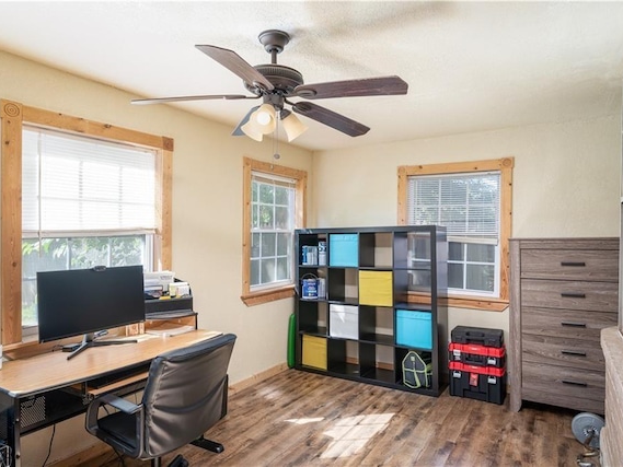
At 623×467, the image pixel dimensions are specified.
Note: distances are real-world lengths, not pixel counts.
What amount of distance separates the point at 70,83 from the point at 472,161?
11.8ft

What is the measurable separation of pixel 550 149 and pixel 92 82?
389 cm

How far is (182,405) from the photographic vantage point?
2.10 metres

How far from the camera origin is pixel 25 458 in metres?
2.43

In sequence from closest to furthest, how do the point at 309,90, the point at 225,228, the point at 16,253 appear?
the point at 309,90 → the point at 16,253 → the point at 225,228

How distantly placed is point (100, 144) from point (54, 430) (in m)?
1.89

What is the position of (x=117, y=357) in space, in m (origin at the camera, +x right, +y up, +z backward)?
(-1.15, -0.73, -2.41)

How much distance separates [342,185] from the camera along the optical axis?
16.5 feet

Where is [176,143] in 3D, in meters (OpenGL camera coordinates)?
(-1.12, 0.75, -3.40)

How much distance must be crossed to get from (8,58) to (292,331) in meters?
3.52

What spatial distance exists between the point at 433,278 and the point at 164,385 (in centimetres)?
272

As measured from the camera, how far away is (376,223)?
4.79 meters

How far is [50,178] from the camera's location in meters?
2.60

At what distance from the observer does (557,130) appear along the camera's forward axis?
382cm

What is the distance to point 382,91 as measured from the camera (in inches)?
74.9

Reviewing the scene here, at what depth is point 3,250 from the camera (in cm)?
234

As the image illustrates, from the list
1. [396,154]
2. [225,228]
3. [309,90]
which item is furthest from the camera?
[396,154]

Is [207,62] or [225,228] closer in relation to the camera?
[207,62]

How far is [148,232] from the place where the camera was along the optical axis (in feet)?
10.5

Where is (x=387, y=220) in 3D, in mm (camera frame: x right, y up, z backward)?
(872, 152, -4729)

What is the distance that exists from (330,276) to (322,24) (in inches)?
117

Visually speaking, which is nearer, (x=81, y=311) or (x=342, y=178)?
(x=81, y=311)
